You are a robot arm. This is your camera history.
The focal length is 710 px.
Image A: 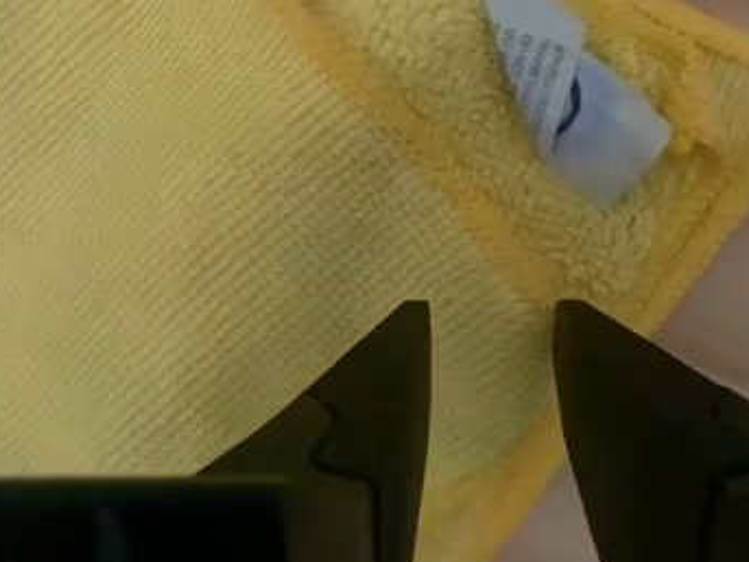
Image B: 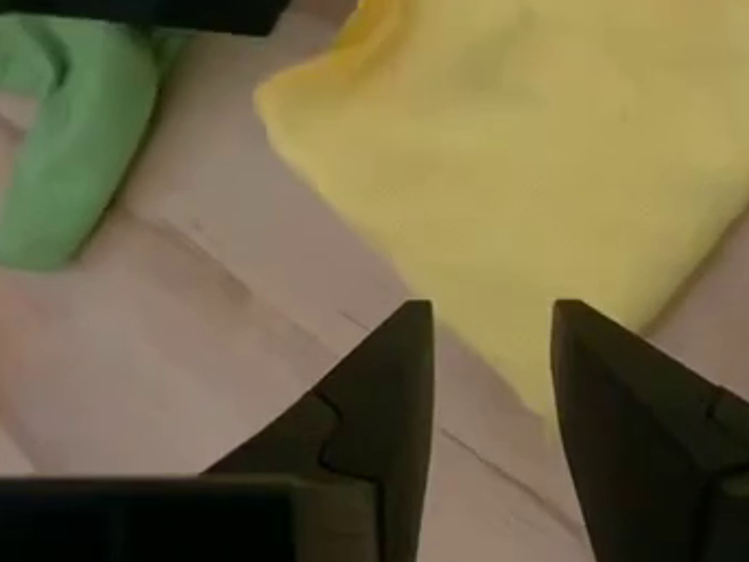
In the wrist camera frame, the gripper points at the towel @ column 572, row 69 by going up.
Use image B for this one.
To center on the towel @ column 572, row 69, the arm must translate right.
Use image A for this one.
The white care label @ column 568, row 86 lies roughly 39mm from the fingertips.
